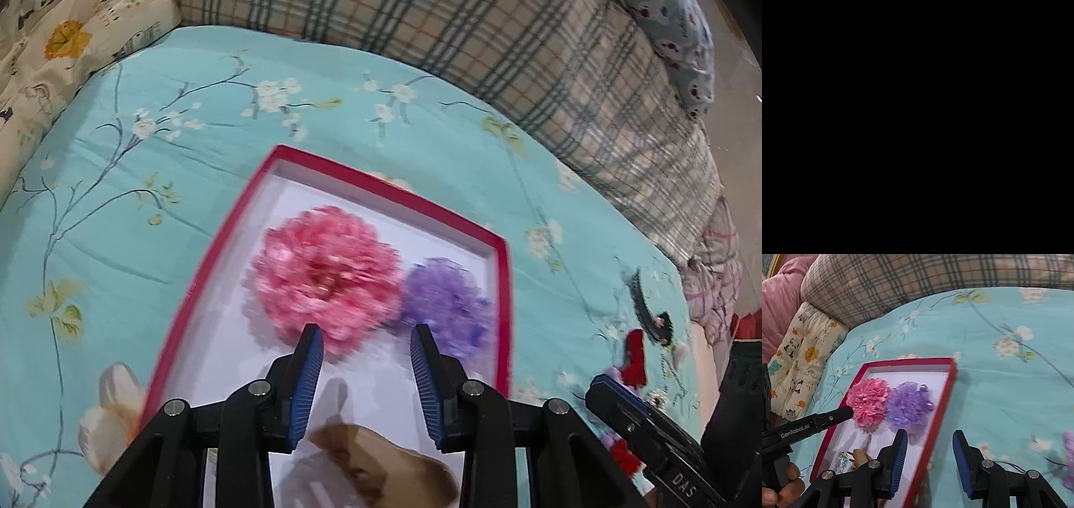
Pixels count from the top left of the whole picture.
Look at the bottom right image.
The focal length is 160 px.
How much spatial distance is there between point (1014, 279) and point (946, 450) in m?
0.364

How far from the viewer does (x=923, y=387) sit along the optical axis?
0.231 meters

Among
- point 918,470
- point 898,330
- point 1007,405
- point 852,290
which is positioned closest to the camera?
point 918,470

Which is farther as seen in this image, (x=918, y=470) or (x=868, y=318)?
(x=868, y=318)

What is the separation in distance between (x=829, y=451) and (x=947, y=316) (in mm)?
364

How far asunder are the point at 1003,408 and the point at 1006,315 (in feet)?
0.572

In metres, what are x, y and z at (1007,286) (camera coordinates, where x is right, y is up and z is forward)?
(0.195, 0.217, 0.270)

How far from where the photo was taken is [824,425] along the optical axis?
152 millimetres

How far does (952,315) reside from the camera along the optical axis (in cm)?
29.6

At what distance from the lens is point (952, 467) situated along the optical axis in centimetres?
16.5

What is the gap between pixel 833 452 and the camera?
0.875ft

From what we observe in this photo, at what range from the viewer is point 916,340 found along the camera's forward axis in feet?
1.053

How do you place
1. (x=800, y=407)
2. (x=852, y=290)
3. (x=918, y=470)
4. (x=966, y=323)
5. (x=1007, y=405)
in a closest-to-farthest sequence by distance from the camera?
1. (x=918, y=470)
2. (x=1007, y=405)
3. (x=966, y=323)
4. (x=852, y=290)
5. (x=800, y=407)

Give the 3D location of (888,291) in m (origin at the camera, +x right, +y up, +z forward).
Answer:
(-0.087, 0.254, 0.395)

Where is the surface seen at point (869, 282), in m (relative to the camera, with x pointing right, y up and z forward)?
(-0.139, 0.280, 0.377)

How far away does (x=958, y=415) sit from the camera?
207 millimetres

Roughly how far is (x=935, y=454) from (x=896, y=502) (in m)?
0.086

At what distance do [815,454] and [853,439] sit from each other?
144 millimetres

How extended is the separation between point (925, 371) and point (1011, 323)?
178mm

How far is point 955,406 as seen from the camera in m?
0.217

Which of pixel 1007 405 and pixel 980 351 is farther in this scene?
pixel 980 351

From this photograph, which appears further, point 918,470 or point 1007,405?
point 1007,405

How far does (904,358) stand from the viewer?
316 mm
